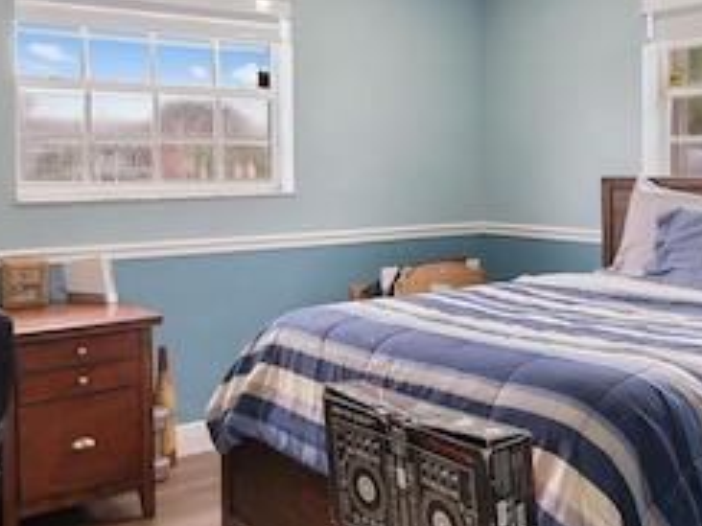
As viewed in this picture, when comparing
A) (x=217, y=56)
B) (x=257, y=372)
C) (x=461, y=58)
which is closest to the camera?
(x=257, y=372)

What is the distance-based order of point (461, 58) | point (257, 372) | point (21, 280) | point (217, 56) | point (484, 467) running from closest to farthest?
point (484, 467) < point (257, 372) < point (21, 280) < point (217, 56) < point (461, 58)

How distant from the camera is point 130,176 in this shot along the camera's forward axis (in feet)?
12.9

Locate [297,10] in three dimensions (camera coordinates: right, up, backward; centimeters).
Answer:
(-27, 127, -419)

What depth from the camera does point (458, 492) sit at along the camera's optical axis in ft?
6.13

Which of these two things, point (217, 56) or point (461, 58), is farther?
point (461, 58)

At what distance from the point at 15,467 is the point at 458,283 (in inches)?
93.6

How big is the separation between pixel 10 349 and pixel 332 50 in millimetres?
2346

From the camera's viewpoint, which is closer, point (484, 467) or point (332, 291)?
point (484, 467)

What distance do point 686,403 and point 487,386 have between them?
45 centimetres

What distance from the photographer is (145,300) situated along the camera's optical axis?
388 cm

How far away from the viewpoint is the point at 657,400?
1990mm

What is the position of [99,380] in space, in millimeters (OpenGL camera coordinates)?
(-905, -408, -3208)

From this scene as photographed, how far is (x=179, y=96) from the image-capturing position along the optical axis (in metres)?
4.02

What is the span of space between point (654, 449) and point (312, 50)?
2886mm

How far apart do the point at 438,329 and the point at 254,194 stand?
1.78m

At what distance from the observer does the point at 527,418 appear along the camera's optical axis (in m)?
2.03

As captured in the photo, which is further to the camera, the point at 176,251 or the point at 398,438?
the point at 176,251

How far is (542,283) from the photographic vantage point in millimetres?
3541

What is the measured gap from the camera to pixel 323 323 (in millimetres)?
2804

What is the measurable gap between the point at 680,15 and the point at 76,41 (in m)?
2.75

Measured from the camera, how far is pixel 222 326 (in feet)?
13.5

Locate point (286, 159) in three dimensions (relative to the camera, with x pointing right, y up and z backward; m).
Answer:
(-0.32, 0.53, -4.28)
